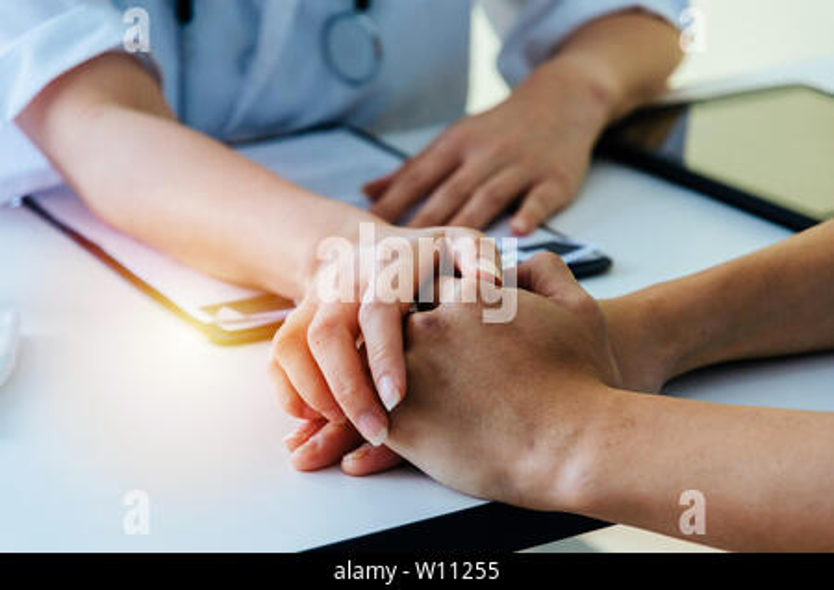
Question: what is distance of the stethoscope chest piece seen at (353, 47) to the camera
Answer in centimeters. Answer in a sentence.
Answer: Along the camera's viewing axis, the stethoscope chest piece seen at (353, 47) is 99.3 centimetres out.

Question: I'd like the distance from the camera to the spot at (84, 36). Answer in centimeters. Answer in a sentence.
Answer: The range from the camera to the spot at (84, 36) is 77.9 centimetres.

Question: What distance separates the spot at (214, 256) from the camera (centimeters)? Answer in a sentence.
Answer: The z-distance from the camera to the spot at (214, 256) is 73.9 centimetres.

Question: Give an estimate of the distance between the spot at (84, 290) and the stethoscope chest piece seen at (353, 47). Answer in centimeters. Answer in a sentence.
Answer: The distance of the spot at (84, 290) from the stethoscope chest piece seen at (353, 47) is about 32.0 centimetres.

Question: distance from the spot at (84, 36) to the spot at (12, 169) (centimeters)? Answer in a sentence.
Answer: The segment joining the spot at (84, 36) and the spot at (12, 169) has a length of 8.5 centimetres.

